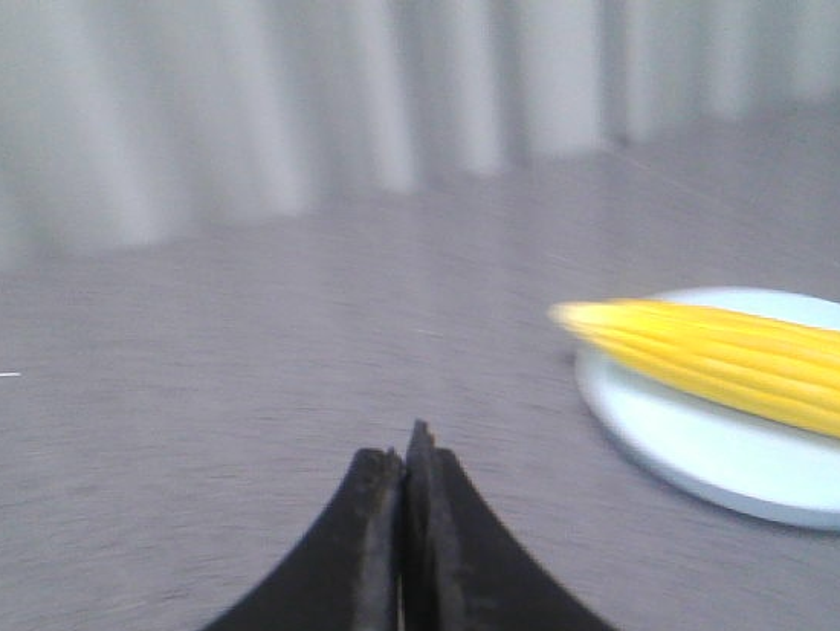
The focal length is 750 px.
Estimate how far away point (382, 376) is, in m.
0.46
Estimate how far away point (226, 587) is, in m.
0.33
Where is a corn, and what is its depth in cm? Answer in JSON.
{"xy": [822, 381], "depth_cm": 34.6}
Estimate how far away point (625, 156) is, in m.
0.75
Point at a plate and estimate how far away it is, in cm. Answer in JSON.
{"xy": [767, 469], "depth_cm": 35.1}
